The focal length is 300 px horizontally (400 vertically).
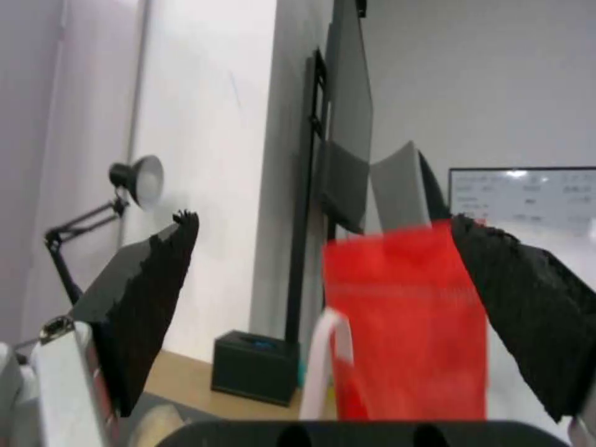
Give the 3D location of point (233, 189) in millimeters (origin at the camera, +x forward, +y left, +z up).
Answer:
(943, 205, 78)

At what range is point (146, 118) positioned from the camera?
107.9 centimetres

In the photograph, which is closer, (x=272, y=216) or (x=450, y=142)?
(x=272, y=216)

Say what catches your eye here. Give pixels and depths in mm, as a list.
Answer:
- bag [403, 322]: 142 mm

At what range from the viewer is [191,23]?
3.433 feet

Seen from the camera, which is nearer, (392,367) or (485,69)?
(392,367)

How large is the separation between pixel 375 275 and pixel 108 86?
127.0cm

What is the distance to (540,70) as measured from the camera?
7.570 ft

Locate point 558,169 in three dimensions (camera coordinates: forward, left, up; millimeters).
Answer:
(2240, -1933, 301)

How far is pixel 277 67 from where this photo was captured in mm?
975

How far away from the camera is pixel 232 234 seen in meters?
0.934

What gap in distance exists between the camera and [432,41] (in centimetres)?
270.9

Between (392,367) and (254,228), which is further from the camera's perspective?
(254,228)

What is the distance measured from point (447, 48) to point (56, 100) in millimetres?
2801

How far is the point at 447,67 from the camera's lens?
2625 millimetres

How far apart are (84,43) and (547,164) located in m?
2.925

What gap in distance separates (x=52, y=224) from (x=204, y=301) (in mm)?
682

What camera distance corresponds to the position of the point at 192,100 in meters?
1.021
